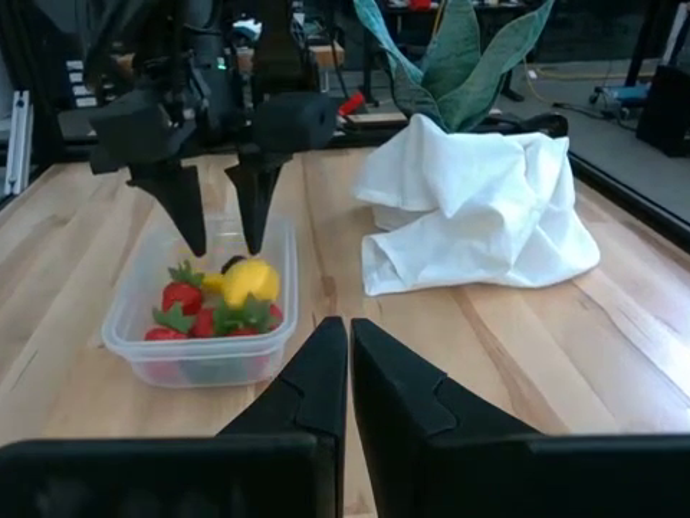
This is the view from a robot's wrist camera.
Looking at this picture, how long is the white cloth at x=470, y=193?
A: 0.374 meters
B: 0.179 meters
B
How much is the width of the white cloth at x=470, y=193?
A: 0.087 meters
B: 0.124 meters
B
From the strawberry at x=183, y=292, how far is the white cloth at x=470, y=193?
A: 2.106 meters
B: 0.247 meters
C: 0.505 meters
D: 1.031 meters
B
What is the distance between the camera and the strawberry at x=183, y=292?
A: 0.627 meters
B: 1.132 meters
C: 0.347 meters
C
